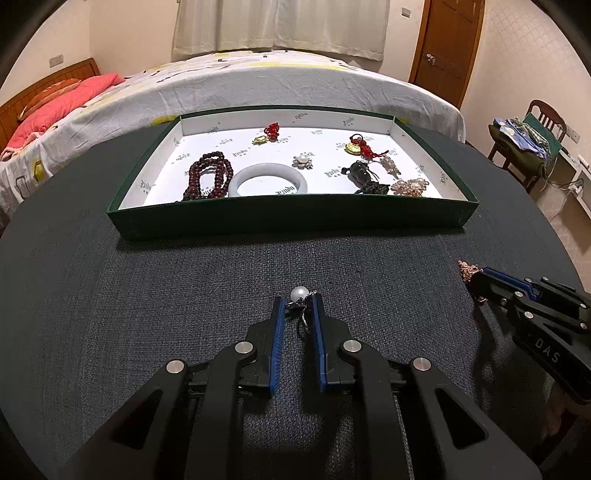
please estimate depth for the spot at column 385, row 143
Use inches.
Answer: Maybe 11.5 inches.
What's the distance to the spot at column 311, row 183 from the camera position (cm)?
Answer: 20.9 centimeters.
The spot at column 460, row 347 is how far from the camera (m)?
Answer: Approximately 0.117 meters.
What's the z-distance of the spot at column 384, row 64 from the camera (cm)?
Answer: 139.5 centimeters from the camera.
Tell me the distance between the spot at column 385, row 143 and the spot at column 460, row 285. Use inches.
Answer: Best guess: 9.2 inches.
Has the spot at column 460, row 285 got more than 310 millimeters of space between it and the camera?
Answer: no
